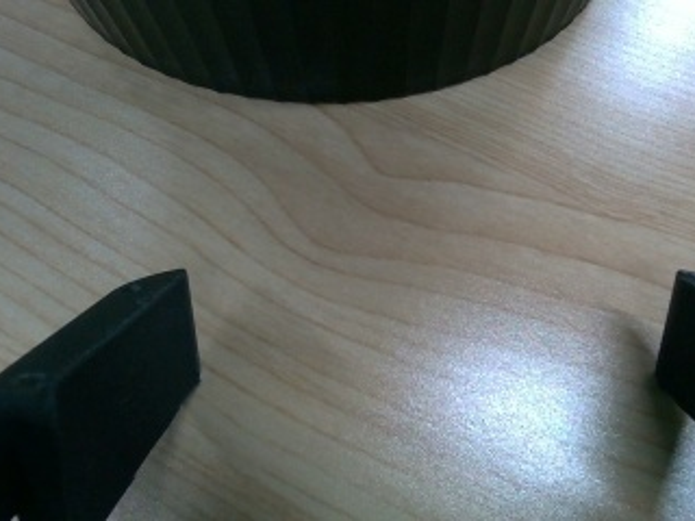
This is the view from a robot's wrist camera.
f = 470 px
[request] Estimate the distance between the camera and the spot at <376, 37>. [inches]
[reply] Approx. 4.4 inches
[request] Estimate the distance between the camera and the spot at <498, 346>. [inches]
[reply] Approx. 3.9 inches
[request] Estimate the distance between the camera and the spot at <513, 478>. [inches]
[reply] Approx. 3.5 inches
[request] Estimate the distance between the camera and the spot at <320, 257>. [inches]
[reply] Approx. 4.4 inches
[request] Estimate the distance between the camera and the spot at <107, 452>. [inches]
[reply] Approx. 2.6 inches
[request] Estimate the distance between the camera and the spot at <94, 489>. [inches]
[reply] Approx. 2.5 inches
